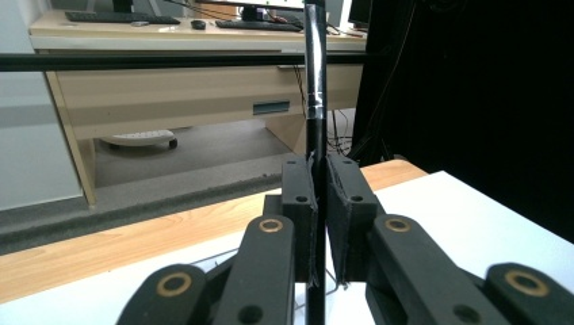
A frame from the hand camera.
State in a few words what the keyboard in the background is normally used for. Typing on a computer.
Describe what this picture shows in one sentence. A black robotic gripper is closed around an upright, glossy black rod above a table with a white surface and wood-look edge, with an office desk in the background.
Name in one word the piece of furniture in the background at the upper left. Desk
How far back from the lens is the point located at (314, 102)? (in m) 0.105 metres
